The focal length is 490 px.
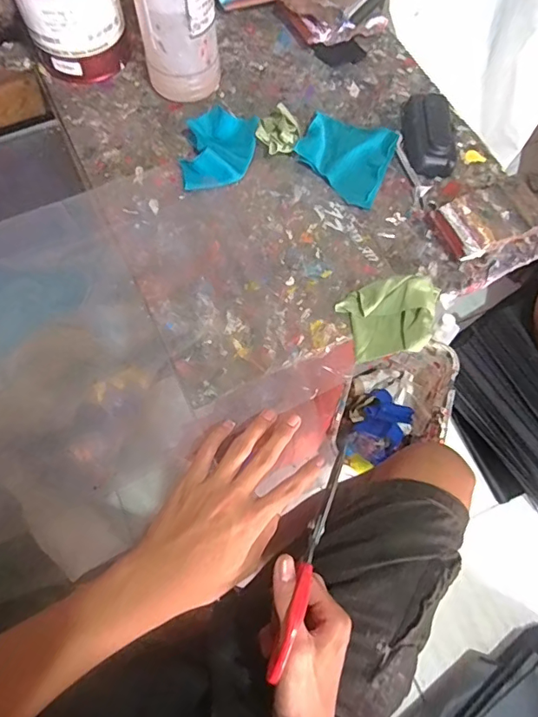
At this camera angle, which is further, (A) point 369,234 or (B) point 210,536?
(A) point 369,234

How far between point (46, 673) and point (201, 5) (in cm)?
58.9

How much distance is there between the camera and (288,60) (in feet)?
1.989

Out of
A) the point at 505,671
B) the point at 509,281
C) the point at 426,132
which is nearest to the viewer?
the point at 426,132

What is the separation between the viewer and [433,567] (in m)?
0.497

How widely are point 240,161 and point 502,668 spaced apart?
3.113 feet

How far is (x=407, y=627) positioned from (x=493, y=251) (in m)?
0.385

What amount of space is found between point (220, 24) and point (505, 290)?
89.0cm

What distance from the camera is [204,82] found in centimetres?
56.1

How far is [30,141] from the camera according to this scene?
21.63 inches

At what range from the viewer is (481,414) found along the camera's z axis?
102.8 cm

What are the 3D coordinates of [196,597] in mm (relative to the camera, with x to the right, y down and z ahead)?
(-54, 179, 366)

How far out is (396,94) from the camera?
1.939 ft

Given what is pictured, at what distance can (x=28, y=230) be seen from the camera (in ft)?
1.666

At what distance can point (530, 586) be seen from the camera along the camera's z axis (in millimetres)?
977

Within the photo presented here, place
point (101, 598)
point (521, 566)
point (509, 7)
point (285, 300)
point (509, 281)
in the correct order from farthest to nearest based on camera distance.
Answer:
point (509, 281), point (521, 566), point (509, 7), point (285, 300), point (101, 598)

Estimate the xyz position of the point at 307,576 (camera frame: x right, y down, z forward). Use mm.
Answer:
(31, 174, 390)

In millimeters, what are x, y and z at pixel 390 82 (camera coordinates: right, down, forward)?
(149, -338, 597)

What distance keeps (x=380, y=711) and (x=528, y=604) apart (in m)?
0.688

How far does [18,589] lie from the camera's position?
391 millimetres

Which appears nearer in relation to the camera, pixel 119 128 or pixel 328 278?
pixel 328 278

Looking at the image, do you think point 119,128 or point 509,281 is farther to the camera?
point 509,281

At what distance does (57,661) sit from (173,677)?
115 mm
